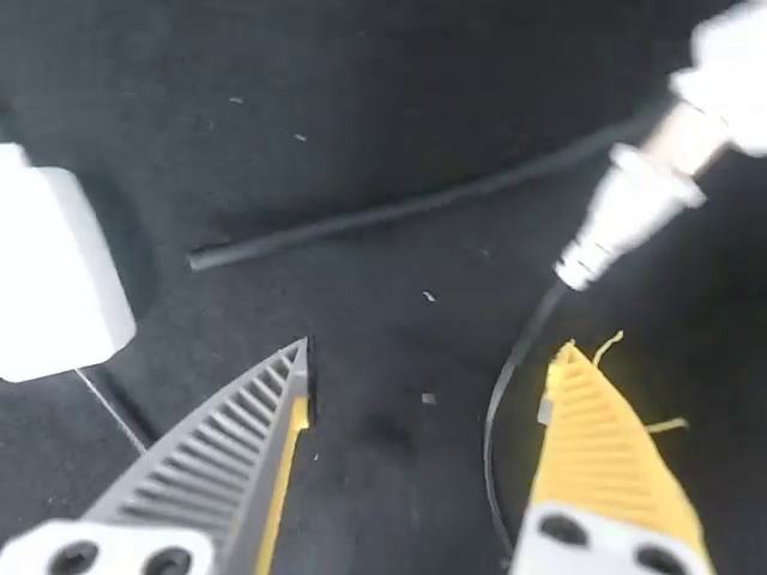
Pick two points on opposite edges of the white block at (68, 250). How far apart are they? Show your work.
Physical span ≈ 5.1 cm
Edge pixels: (68, 171), (68, 370)
Apparent span = 370 - 171 = 199 px
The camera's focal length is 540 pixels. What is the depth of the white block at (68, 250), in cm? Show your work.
Distance from the camera = focal length · physical span / apparent span = 540 · 5.1 / 199 = 13.8 cm
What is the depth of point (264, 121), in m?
0.14
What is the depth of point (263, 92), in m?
0.14
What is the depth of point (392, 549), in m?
0.19
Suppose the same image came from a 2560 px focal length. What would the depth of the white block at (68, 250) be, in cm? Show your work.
Distance from the camera = focal length · physical span / apparent span = 2560 · 5.1 / 199 = 65.6 cm
